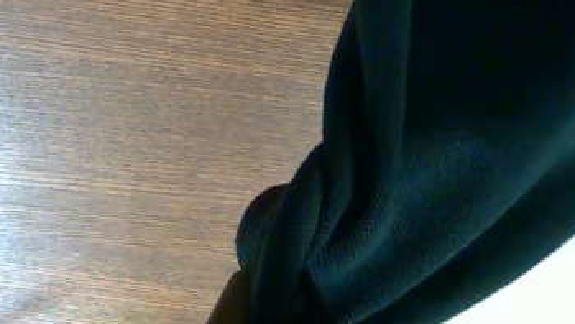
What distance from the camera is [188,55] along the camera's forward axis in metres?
0.245

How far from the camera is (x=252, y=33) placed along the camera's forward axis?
0.242m

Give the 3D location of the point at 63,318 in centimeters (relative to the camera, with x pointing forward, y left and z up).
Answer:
(30.5, 12.6, -8.7)

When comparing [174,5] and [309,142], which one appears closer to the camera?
[174,5]

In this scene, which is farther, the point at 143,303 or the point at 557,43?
the point at 143,303

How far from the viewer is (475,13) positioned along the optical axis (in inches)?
8.61

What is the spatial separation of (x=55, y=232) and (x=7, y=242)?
1.05 inches

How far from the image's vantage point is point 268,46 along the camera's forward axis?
24.5 centimetres

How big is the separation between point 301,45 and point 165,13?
64 mm

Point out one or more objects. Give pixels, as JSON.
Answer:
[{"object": "clothes", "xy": [492, 94]}]

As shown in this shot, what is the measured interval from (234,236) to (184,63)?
0.313 feet

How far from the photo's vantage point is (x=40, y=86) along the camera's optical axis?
24.8 centimetres

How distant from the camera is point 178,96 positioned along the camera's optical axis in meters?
0.253

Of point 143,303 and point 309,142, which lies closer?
point 309,142

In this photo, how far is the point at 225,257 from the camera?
0.292 m

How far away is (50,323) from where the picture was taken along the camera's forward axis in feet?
1.005

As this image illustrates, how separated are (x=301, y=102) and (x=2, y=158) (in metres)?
0.151

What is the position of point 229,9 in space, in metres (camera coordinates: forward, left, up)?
(0.237, 0.027, 0.069)
